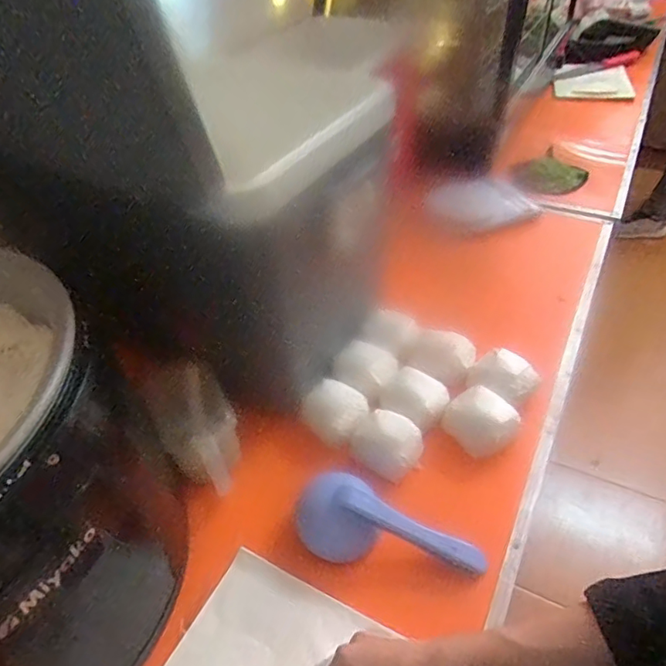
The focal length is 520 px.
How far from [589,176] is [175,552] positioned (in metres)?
1.128

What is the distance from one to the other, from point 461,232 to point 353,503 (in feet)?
2.351

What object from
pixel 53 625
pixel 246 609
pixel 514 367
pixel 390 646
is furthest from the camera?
pixel 514 367

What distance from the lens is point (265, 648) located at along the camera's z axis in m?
0.505

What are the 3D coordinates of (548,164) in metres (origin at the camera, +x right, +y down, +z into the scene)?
(0.478, -0.375, 1.153)

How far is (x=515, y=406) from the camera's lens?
0.647 meters

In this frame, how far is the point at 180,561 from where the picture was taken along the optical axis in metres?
0.559

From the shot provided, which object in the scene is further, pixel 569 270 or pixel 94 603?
pixel 569 270

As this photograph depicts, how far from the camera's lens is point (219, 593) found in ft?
1.793

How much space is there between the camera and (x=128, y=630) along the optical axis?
0.510m

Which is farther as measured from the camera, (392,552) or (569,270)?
(569,270)

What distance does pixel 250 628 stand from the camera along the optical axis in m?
0.520

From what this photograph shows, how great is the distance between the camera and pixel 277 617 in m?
0.523

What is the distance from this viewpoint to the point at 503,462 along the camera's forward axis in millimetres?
640

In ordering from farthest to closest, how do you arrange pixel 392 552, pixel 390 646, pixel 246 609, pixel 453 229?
pixel 453 229 > pixel 392 552 > pixel 246 609 > pixel 390 646

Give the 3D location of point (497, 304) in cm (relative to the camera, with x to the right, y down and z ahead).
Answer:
(41.1, -7.2, 129.2)

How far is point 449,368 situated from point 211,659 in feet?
1.464

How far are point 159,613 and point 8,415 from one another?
265 millimetres

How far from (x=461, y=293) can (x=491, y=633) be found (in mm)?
972

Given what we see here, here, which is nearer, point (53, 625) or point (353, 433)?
point (53, 625)

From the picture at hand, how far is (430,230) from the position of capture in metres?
1.116

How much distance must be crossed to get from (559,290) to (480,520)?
74.1 cm

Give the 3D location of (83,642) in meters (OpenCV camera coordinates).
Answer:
(-0.231, 0.287, 0.481)
